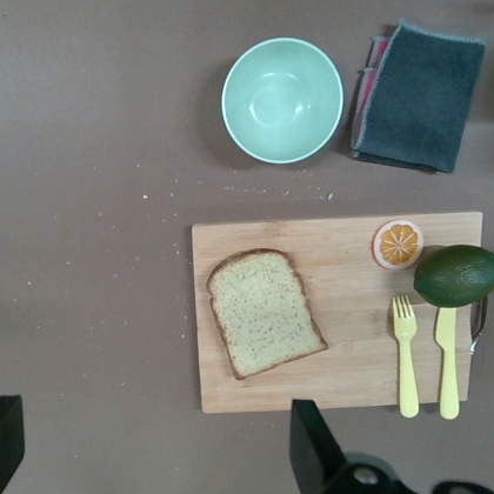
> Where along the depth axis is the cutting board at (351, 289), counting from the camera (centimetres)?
Its depth is about 52.6 cm.
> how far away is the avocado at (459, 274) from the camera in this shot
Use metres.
Roughly 0.460 m.
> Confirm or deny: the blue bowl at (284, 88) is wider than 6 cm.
yes
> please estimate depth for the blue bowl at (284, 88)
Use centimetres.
Depth: 48.3 cm.
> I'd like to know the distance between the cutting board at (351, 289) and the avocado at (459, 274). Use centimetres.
Estimated: 11.2 cm.
